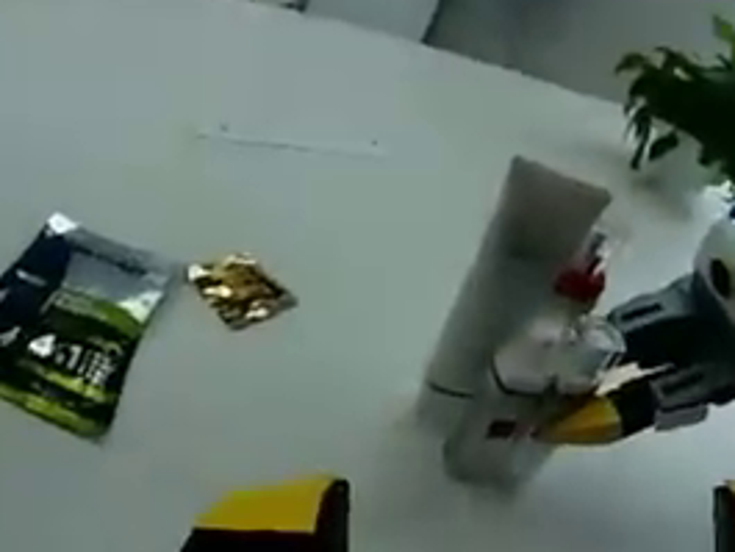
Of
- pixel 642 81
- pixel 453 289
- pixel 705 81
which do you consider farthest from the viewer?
pixel 642 81

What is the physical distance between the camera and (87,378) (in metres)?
0.314

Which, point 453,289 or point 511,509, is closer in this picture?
point 511,509

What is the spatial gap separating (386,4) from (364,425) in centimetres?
300.7

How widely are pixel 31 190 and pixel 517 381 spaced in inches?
15.56

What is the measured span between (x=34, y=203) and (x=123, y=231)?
8.2 cm

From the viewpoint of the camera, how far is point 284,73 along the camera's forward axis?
2.681 feet

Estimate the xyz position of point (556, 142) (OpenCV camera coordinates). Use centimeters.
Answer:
(34.2, -24.6, 101.9)

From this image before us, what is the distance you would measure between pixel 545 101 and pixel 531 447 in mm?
1138

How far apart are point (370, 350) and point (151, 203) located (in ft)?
0.720

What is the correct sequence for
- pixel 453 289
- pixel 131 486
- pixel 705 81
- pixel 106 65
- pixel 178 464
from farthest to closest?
pixel 705 81, pixel 106 65, pixel 453 289, pixel 178 464, pixel 131 486

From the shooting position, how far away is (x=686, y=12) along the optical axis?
91.29 inches

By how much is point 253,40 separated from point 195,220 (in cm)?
53.8

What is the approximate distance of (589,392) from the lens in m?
0.314

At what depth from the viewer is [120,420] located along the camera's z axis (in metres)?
0.305

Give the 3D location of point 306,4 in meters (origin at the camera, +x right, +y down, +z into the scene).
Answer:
(-0.376, -1.363, 2.792)

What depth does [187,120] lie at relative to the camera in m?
0.599

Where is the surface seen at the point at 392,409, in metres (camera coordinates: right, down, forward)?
(0.014, 0.087, 0.382)

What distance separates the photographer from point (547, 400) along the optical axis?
0.311 metres

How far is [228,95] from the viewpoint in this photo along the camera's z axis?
26.96 inches

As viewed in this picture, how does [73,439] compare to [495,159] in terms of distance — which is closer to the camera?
[73,439]

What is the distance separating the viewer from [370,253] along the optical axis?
524mm
